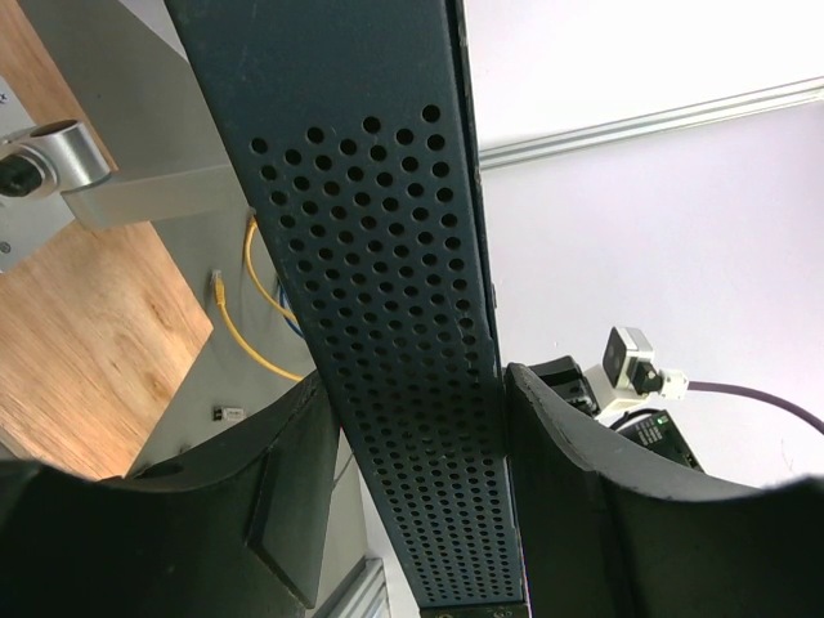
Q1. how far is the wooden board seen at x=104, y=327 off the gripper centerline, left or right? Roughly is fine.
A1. Left 0.25 m.

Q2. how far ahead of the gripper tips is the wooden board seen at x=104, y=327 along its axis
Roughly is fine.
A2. 0.16 m.

